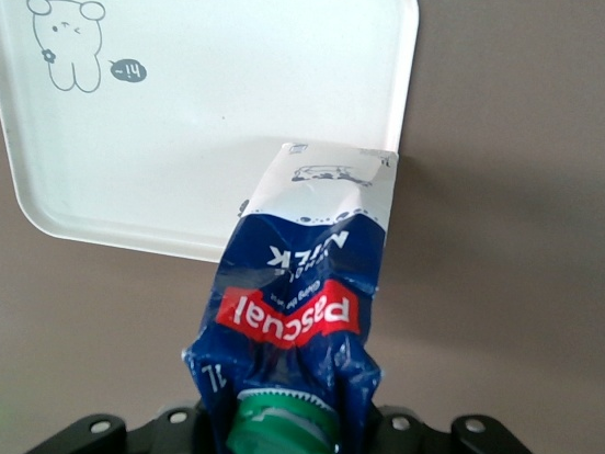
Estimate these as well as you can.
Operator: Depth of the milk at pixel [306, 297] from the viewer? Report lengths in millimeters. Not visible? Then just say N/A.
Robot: 141 millimetres
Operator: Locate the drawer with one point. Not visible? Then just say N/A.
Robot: N/A
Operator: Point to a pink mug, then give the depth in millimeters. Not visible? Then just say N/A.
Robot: N/A
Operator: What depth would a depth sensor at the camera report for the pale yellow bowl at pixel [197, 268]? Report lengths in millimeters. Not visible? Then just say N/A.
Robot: N/A
